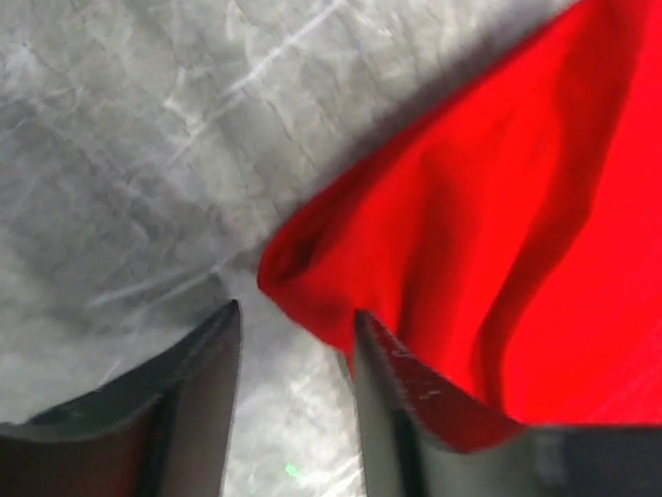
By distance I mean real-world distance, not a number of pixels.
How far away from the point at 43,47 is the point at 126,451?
0.250ft

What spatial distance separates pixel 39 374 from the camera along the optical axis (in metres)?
0.128

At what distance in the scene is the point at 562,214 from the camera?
186 millimetres

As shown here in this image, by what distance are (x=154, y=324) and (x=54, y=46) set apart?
71mm

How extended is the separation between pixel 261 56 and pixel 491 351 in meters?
0.140

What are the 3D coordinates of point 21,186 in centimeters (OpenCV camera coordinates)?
(-6.2, -1.2, 10.7)

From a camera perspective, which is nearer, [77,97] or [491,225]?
[77,97]

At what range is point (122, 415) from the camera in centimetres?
7.4

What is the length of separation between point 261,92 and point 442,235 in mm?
73

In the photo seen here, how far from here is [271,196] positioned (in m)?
0.142

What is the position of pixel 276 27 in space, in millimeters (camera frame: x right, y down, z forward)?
(-12, -50, 122)

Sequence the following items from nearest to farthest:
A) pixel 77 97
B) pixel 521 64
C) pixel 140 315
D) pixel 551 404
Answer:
pixel 77 97, pixel 140 315, pixel 521 64, pixel 551 404

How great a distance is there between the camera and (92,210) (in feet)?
0.385

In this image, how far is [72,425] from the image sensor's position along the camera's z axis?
6.8 cm

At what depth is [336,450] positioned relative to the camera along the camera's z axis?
0.216m

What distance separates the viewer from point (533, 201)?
0.608 feet

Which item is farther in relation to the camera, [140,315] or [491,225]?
[491,225]

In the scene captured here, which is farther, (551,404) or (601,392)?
(601,392)

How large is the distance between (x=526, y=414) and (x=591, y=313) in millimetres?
65

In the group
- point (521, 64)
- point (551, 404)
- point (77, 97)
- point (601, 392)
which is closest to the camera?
point (77, 97)

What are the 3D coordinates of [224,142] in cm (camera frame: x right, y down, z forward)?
(-2.5, -2.5, 12.8)

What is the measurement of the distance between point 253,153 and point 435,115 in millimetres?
55

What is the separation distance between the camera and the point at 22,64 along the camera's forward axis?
9.8 centimetres
